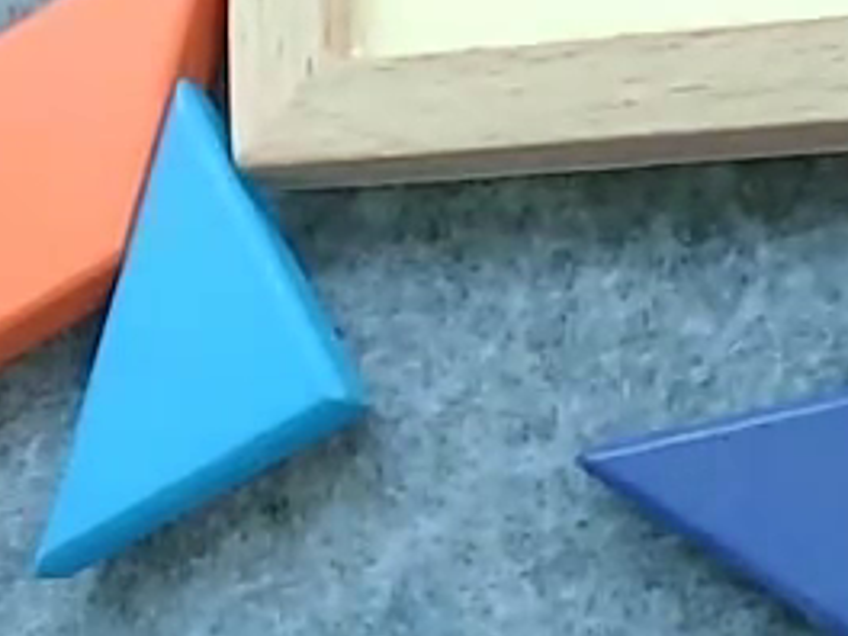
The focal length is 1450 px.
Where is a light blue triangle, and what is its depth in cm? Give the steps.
Pixel: (223, 371)
Edges: (104, 326), (365, 403)
Size in the image = √((365 - 104)² + (403 - 326)²) = 272 px
True size ≈ 2.6 cm
Distance from the camera = focal length × true size / size in the image = 1450 × 2.6 / 272 = 13.9 cm
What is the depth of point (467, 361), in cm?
13.7
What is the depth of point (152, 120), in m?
0.134
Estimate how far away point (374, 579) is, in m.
0.137
